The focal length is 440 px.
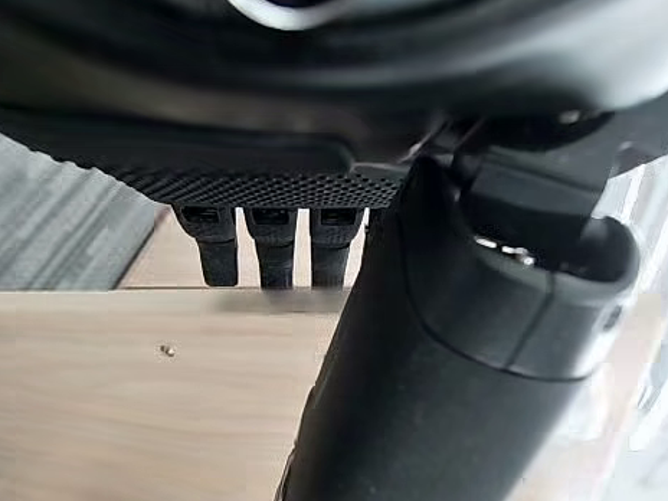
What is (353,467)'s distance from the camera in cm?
6.9

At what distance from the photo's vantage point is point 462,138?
6.4 cm

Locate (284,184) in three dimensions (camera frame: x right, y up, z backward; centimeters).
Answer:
(-1.1, 1.4, -9.7)

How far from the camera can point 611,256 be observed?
65 millimetres

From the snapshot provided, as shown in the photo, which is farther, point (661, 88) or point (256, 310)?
point (256, 310)

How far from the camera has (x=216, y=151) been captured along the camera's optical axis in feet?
0.221

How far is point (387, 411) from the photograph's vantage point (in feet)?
0.211

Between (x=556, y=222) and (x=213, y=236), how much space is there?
10.9cm

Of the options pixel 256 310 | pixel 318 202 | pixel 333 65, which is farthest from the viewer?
pixel 256 310

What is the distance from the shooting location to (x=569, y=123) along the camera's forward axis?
0.204ft

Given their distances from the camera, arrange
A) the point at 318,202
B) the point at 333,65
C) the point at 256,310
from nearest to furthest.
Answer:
the point at 333,65 → the point at 318,202 → the point at 256,310

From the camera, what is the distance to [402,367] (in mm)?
62

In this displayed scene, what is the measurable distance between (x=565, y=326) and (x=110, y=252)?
100.0cm

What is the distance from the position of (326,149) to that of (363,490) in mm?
55

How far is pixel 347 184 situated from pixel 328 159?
2.4 cm

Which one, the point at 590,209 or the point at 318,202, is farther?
the point at 318,202

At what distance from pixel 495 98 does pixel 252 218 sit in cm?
9.0

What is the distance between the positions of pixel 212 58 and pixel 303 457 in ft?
0.221

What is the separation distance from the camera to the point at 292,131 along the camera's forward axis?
0.063 m

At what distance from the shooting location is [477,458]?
2.50 inches

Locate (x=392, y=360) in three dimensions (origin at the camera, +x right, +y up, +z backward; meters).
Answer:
(0.008, -0.016, -0.062)

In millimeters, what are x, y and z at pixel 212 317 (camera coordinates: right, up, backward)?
(-48, -26, -167)

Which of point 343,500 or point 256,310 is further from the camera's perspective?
point 256,310
